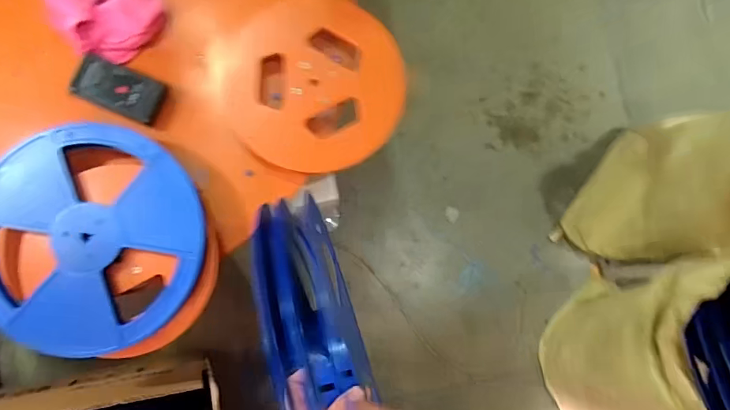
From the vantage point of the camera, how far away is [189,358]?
95.9 cm

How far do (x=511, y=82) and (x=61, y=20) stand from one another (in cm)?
101.5

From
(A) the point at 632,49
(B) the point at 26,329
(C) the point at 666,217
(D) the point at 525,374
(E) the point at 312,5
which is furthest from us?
(A) the point at 632,49

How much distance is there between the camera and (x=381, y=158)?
1165 millimetres

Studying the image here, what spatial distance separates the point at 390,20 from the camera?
4.057 feet

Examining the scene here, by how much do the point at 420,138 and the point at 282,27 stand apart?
58.6 cm

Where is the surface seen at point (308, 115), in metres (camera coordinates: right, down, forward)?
(-0.087, -0.135, 0.698)

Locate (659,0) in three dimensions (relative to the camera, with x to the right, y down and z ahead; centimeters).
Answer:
(87.9, -61.2, 148.1)

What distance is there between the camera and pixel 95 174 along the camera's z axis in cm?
63.8

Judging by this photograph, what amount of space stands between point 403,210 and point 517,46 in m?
0.532

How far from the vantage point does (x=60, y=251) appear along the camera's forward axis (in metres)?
0.608

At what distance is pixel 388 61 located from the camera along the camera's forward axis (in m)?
0.693

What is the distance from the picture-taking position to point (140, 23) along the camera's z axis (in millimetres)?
690

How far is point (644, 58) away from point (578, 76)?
1.579 feet

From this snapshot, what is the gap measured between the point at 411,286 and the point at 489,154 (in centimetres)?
40.4

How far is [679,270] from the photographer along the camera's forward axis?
819 millimetres

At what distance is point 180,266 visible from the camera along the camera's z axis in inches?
24.88

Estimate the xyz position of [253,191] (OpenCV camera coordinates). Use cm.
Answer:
(-17.4, -2.1, 70.0)

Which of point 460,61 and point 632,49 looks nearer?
point 460,61

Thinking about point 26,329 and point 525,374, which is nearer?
point 26,329

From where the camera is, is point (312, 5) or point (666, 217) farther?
point (666, 217)

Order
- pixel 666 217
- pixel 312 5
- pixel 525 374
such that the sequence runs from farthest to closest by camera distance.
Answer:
pixel 525 374
pixel 666 217
pixel 312 5

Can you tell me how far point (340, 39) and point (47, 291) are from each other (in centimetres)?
55.9
